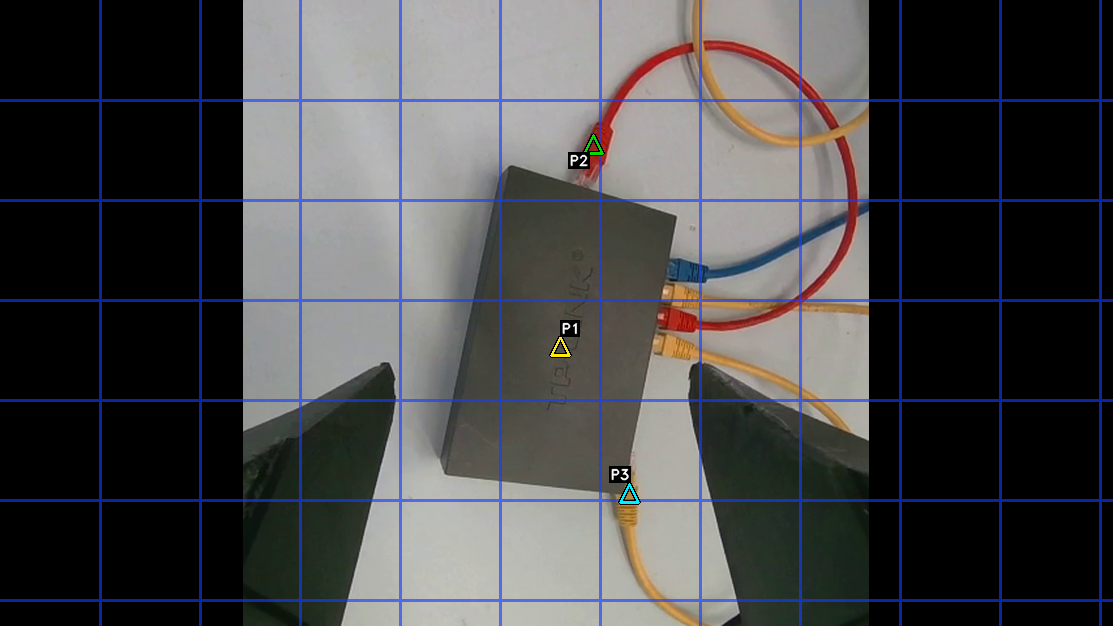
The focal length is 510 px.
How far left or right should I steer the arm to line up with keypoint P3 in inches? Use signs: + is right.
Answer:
2
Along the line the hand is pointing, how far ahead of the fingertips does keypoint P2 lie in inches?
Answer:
7
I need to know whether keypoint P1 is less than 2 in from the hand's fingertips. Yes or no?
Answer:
No
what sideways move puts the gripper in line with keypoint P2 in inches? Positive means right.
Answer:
1
